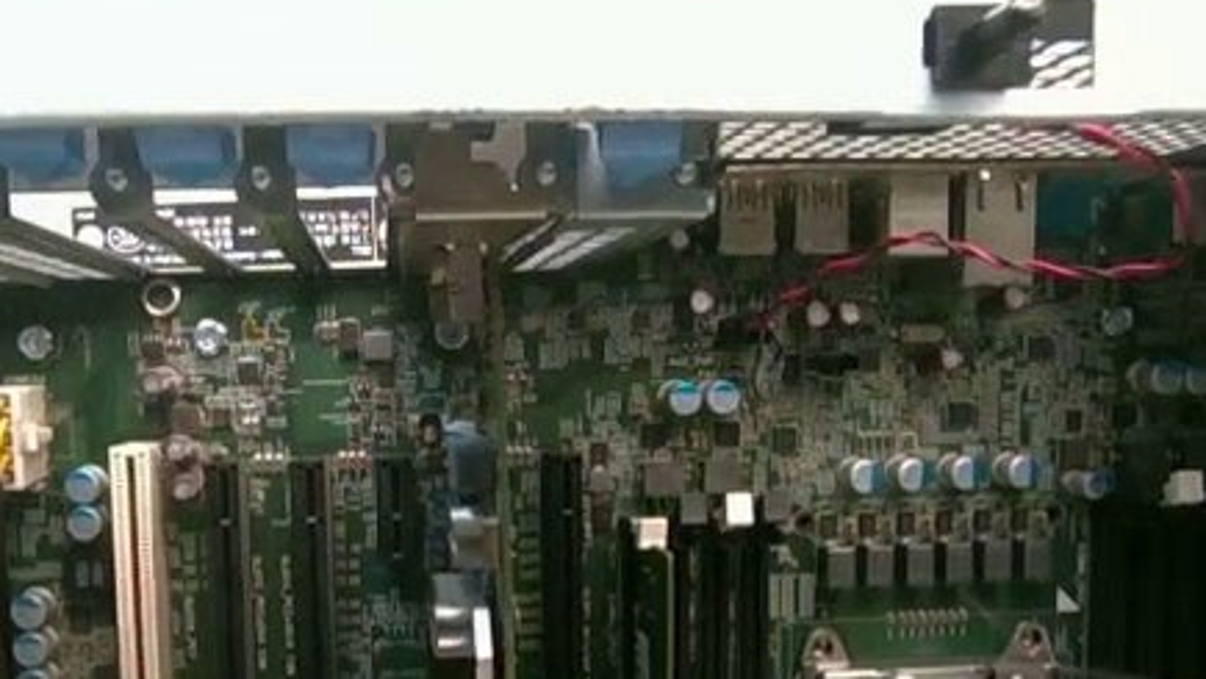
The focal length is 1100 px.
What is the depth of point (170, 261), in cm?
25.2
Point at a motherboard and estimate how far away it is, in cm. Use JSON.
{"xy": [702, 514], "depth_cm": 25.7}
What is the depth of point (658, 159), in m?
0.150
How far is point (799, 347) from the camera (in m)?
0.272
